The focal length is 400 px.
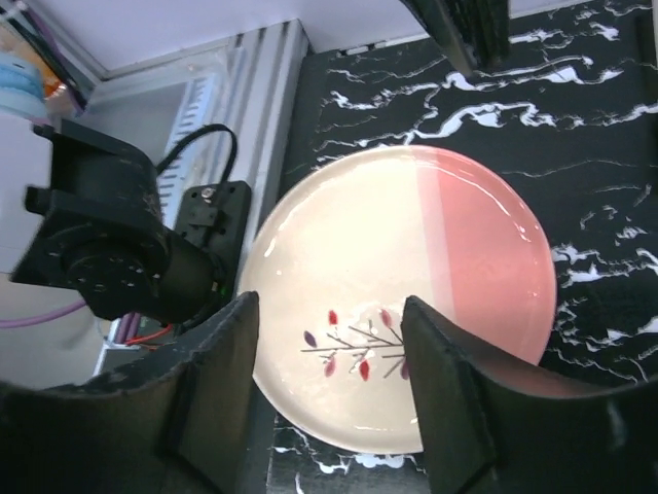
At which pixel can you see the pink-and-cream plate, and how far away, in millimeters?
(411, 258), 271 millimeters

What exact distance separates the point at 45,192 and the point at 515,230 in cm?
25.9

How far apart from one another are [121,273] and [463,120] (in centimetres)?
26.1

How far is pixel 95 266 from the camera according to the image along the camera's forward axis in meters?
0.207

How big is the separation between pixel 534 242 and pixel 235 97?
321 millimetres

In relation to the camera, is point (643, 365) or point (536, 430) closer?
point (536, 430)

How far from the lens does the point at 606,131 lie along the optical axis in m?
0.269

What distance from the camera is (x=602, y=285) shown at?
9.12 inches

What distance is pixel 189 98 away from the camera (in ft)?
1.449

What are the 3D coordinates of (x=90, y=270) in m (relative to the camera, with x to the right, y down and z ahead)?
(-0.126, 0.010, 0.207)

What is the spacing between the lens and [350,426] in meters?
0.240

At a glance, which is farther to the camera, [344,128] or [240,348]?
[344,128]

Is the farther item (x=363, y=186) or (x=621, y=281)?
(x=363, y=186)

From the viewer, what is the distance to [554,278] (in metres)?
0.231

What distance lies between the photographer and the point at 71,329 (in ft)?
1.176

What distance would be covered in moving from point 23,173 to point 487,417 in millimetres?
215

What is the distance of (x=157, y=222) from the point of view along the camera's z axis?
223mm

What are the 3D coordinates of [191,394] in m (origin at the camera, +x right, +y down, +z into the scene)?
(-0.028, 0.028, 0.080)
